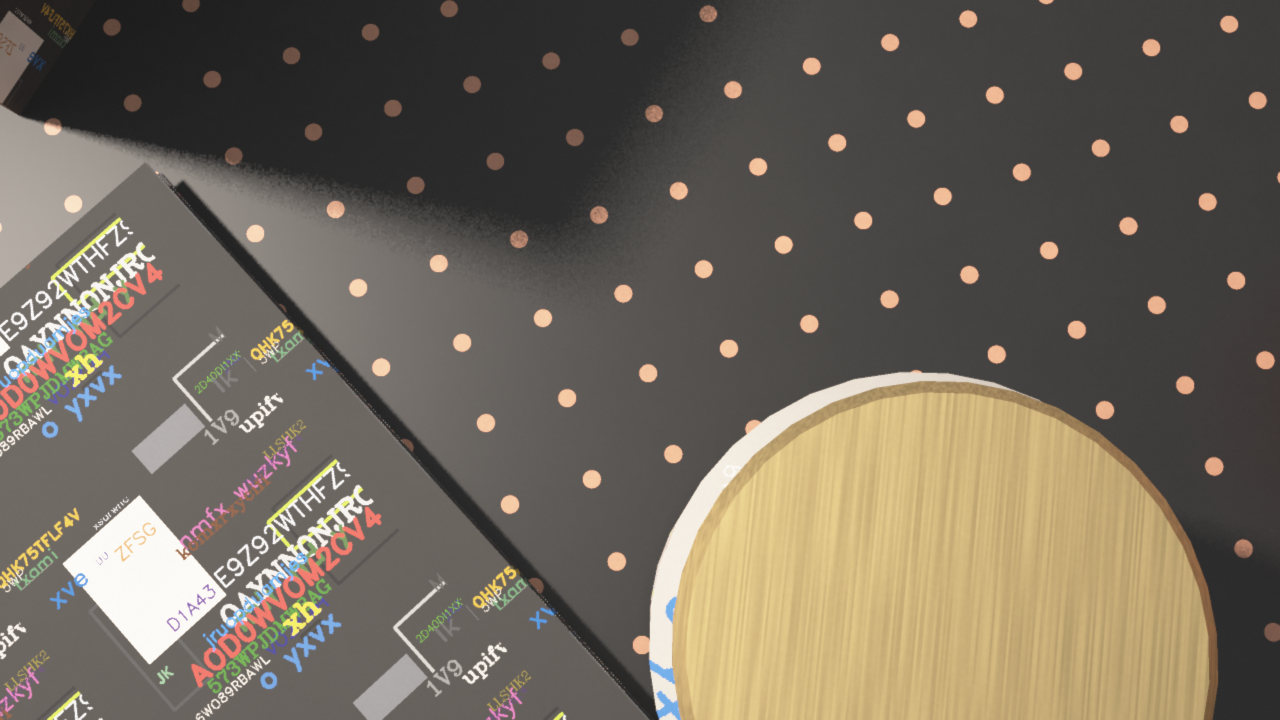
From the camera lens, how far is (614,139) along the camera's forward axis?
1.197ft

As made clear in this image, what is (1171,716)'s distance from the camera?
22.7 cm

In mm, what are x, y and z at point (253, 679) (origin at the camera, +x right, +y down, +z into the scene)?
(-85, 70, 338)

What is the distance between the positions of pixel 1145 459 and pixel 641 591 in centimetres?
11.9

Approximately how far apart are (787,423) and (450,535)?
117 millimetres

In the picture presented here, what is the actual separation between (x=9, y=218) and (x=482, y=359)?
11.7 centimetres

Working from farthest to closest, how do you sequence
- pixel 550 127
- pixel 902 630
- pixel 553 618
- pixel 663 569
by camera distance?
pixel 550 127 > pixel 553 618 > pixel 663 569 > pixel 902 630

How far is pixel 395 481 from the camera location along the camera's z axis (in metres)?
0.344

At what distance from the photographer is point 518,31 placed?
369 mm

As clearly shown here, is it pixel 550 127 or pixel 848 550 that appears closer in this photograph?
pixel 848 550

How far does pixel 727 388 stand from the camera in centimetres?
35.7

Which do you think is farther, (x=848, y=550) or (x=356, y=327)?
(x=356, y=327)

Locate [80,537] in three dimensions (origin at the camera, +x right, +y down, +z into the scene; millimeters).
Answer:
(-124, 39, 343)

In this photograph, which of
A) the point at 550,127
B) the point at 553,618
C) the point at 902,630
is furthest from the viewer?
the point at 550,127

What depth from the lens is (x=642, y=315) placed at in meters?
0.359

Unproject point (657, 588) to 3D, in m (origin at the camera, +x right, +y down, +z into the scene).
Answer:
(0.003, 0.037, 0.249)

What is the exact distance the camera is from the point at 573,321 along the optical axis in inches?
14.15

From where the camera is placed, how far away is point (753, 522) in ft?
0.758

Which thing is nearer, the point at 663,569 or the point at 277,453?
the point at 663,569

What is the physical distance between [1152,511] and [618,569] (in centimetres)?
14.8

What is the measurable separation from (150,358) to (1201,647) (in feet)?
0.758

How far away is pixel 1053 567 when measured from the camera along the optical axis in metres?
0.230

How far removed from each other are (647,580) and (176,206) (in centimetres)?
13.7
